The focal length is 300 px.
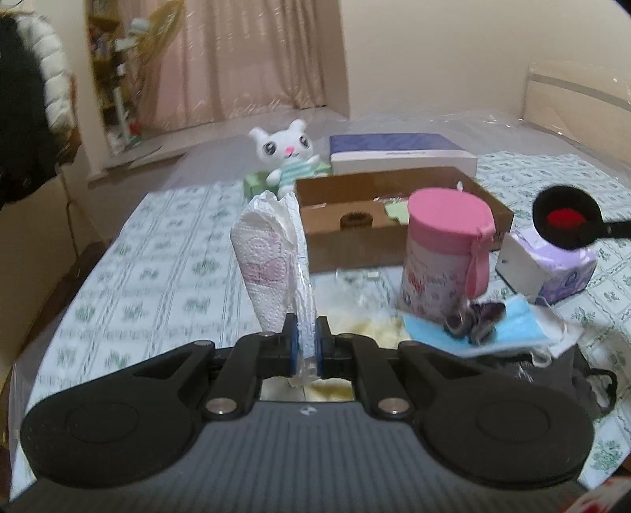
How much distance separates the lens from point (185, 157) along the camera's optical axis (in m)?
1.063

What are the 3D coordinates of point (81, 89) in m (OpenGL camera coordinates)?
(-1.280, 0.905, -1.101)

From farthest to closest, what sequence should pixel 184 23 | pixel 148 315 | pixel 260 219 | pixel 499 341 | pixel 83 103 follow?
1. pixel 184 23
2. pixel 83 103
3. pixel 148 315
4. pixel 499 341
5. pixel 260 219

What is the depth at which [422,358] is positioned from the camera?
7.8 cm

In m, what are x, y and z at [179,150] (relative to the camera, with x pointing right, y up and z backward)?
(-0.650, 0.500, -1.330)

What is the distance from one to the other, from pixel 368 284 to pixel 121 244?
19.05 inches

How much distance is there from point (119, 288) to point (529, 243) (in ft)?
1.981

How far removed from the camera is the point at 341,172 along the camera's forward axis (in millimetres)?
649

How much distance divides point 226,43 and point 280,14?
437mm

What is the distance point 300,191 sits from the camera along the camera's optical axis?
0.559 m

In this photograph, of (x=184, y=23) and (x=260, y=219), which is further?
(x=184, y=23)

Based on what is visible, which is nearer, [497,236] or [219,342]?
[219,342]

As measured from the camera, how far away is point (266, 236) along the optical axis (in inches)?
6.14

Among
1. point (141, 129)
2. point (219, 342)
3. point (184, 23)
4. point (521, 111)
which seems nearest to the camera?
point (219, 342)

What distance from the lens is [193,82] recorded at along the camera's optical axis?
1.770 m

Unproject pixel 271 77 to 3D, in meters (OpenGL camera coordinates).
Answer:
(-0.267, 1.243, -1.854)

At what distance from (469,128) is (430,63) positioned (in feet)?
1.582

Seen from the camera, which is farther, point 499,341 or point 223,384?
point 499,341

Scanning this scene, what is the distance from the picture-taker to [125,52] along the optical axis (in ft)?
3.702

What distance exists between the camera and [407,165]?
2.070ft

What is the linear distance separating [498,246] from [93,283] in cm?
68.6

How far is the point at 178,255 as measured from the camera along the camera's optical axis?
1.549ft

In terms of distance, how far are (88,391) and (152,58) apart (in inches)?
72.53
